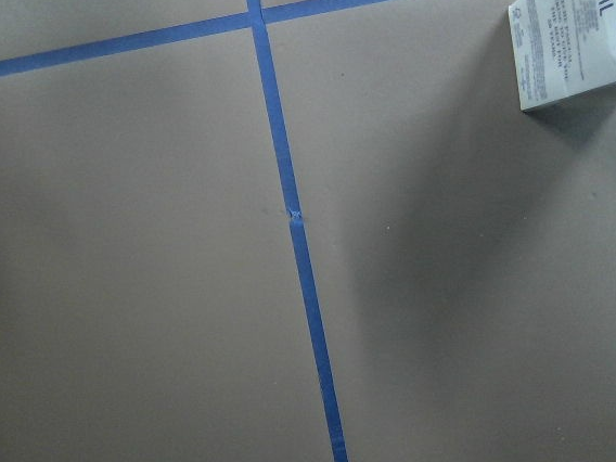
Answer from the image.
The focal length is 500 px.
the spot at pixel (x=171, y=98) distance from viewpoint (inches): 13
the spot at pixel (x=527, y=434) depth (inches): 15
camera depth of the spot at pixel (x=392, y=262) (inches): 14
sensor-to-spot at pixel (x=324, y=337) distance (inches): 14
line length the spot at pixel (x=324, y=337) to the spot at pixel (x=527, y=434) (inches): 7
